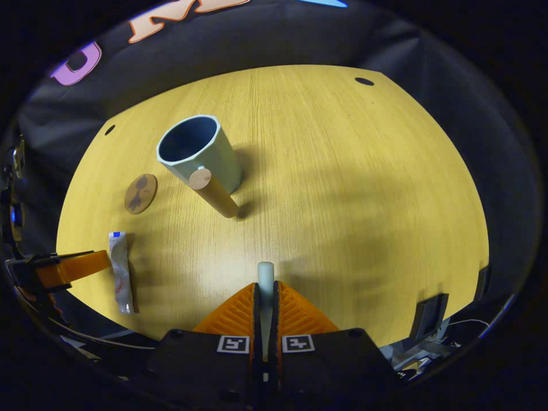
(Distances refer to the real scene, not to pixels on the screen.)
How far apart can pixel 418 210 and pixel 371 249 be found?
10.4 centimetres

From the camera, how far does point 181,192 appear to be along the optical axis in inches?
10.16

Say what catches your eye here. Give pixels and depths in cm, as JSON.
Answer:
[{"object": "pale toothbrush", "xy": [265, 274], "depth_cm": 13.4}, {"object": "grey-green cup", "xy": [201, 151], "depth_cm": 15.4}, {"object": "cork coaster", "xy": [141, 193], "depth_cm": 26.3}, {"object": "tabletop", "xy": [346, 171], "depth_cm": 23.8}]

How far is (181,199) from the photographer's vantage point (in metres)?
0.253

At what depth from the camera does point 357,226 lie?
20.8 centimetres

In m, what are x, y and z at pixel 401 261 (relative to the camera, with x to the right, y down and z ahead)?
(0.165, 0.080, 0.182)

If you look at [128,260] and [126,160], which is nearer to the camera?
[128,260]

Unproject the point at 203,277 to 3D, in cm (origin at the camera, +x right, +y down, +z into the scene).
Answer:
(-8.9, 10.4, 20.4)

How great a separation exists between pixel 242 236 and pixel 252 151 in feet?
0.480

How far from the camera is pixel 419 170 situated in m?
0.228

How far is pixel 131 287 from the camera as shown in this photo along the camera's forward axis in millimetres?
200

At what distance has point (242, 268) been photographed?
0.205 metres

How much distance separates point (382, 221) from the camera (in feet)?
0.675

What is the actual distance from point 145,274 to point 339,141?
38.3cm

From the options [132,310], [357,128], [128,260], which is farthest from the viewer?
[357,128]

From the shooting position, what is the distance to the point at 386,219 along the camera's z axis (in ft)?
0.677

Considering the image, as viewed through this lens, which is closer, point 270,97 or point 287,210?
point 287,210

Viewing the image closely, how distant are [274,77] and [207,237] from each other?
0.465m
